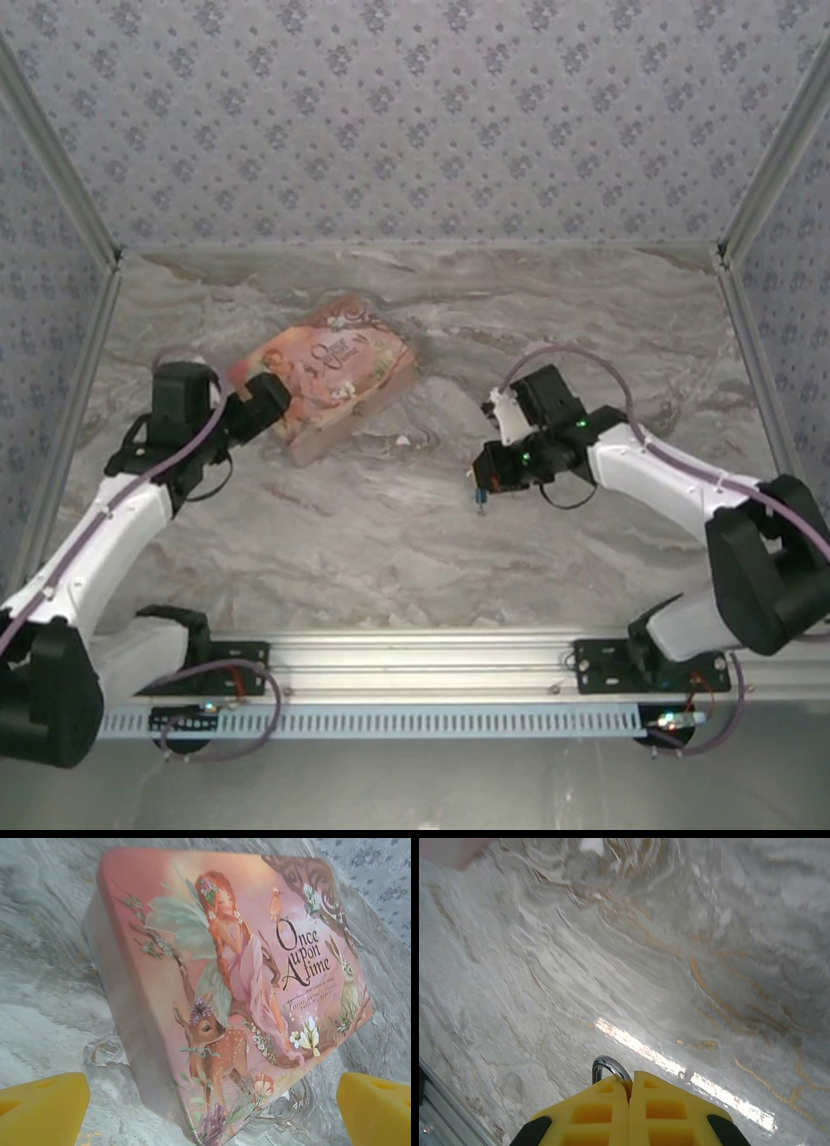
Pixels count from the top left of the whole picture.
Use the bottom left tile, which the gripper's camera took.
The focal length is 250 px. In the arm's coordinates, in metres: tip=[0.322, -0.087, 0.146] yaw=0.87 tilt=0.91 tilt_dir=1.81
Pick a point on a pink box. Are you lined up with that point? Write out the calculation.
Pink box: pixel (244, 965)
Going straight down, the gripper lands at: (108, 1067)
Gap right in the image ~ 0.062 m
Gap up in the image ~ 0.071 m
Image right, in the arm's axes = (cos(yaw), sin(yaw)) = (cos(0.87), sin(0.87)) = (0.645, 0.764)
Image up, in the arm's axes = (-sin(yaw), cos(yaw)) = (-0.764, 0.645)
Move = gap right * image right + gap up * image up = 0.062 * (0.645, 0.764) + 0.071 * (-0.764, 0.645) = (-0.014, 0.093) m
Goal = tip + move = (0.322, -0.087) + (-0.014, 0.093) = (0.308, 0.006) m
Length of the move = sqrt((-0.014)**2 + 0.093**2) = 0.094 m
Lined up (within 0.02 m)? 0.094 >= 0.02, so no
